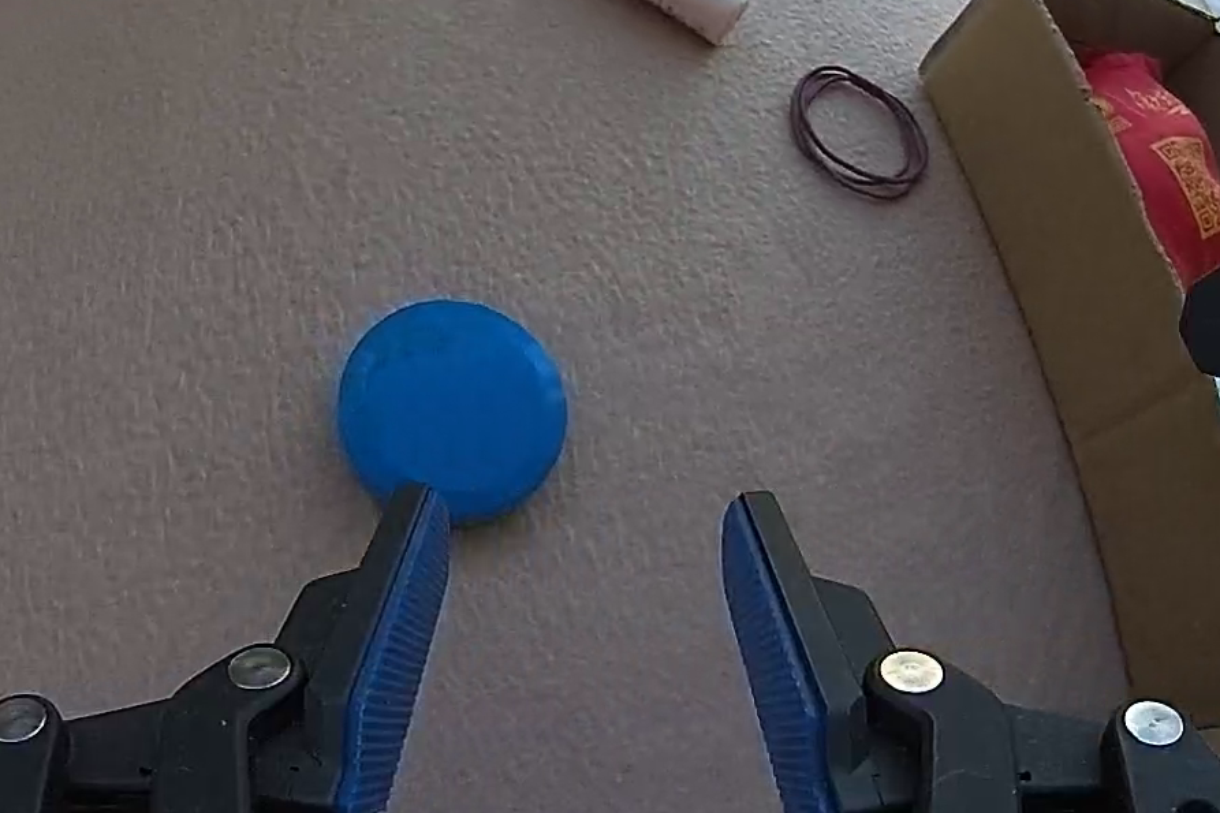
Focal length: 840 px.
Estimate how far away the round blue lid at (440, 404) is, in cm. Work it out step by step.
True span ≈ 4.9 cm
Edge pixels: (340, 378), (563, 437)
Span in the image = sqrt((563 - 340)^2 + (437 - 378)^2) = 231 px
Distance from the camera = focal length * true span / span in the image = 840 * 4.9 / 231 = 17.8 cm
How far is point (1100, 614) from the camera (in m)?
0.209
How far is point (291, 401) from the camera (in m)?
0.178
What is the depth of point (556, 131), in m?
0.232
